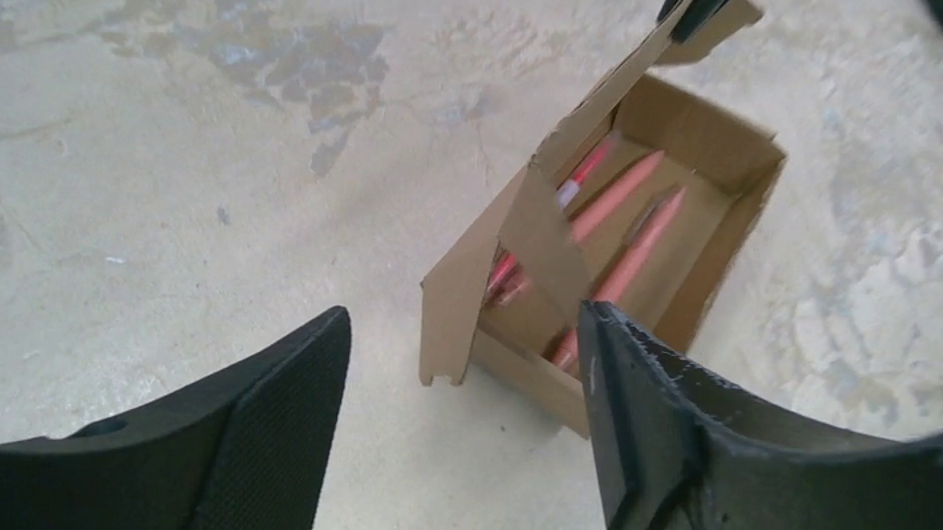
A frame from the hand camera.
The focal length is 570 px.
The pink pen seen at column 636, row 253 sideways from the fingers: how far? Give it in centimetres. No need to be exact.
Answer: Approximately 9 cm right.
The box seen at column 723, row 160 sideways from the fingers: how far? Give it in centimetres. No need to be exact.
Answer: Approximately 14 cm right.
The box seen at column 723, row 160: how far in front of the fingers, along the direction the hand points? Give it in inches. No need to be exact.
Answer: It's 7 in.
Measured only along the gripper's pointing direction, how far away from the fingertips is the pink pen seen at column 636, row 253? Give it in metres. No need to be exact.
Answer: Close to 0.13 m.
